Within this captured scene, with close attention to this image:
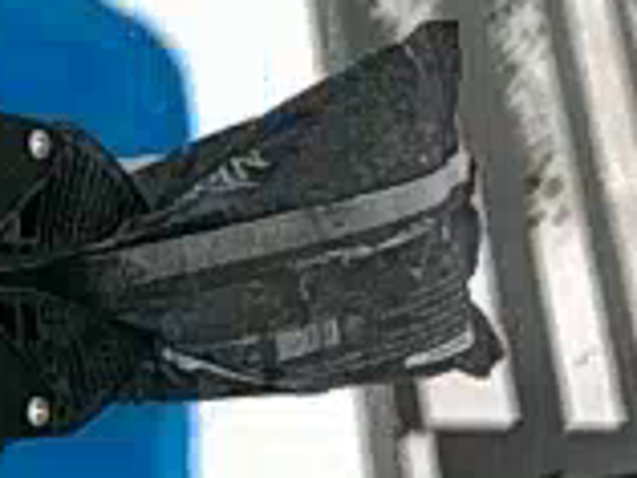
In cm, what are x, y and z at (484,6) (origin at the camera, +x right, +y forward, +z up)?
(53.2, 277.3, 73.9)

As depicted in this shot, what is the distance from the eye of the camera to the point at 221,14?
48.6cm

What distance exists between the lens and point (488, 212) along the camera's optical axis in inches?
93.10

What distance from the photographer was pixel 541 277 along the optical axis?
8.263 feet

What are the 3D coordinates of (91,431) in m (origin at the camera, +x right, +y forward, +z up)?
(-0.074, 0.299, -0.064)

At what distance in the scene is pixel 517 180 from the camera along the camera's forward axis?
257.5 centimetres

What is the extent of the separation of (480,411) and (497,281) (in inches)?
15.62

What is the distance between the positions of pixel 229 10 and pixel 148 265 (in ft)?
1.129

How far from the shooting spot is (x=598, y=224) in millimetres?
3001

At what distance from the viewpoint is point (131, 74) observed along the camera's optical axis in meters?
0.325

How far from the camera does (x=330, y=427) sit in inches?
17.81

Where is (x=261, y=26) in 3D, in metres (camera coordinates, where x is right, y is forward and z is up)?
(-0.030, 0.509, 0.120)

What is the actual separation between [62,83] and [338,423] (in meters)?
0.222

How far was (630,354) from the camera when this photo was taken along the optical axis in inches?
114.68

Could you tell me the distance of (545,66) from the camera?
3.033 metres
